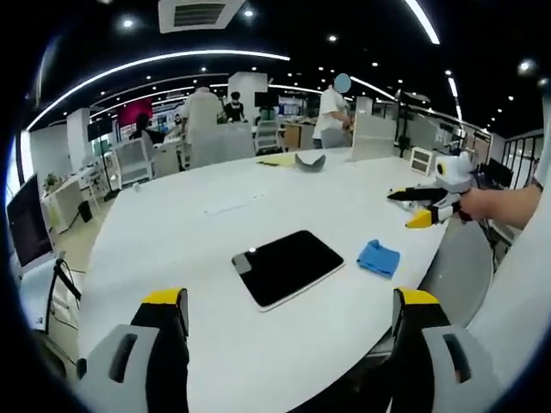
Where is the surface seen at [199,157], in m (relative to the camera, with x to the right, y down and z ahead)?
(-0.575, -0.356, 1.071)

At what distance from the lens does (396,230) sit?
53.2cm

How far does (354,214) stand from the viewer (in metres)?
0.613

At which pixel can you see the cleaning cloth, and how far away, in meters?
(379, 258), 0.397 meters

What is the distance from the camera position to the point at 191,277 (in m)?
0.357

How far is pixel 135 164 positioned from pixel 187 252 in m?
2.009

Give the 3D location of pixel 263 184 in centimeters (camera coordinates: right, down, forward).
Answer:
(-10.6, -11.9, 81.5)

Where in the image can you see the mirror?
(287, 268)

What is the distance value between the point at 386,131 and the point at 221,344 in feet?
5.830

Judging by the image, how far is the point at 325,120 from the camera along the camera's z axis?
161.8cm

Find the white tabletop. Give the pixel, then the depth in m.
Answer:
(207, 224), 0.537 m

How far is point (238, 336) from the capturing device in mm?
254

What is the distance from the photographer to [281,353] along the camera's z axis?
233mm

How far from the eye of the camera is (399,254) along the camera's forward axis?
0.401 metres

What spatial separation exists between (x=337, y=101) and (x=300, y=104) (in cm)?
458.3

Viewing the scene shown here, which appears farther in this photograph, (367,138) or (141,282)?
(367,138)

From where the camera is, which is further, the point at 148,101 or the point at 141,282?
the point at 148,101

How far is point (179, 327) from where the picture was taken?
0.064 meters

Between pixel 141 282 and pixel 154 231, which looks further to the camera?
pixel 154 231

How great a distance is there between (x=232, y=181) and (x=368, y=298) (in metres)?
0.752
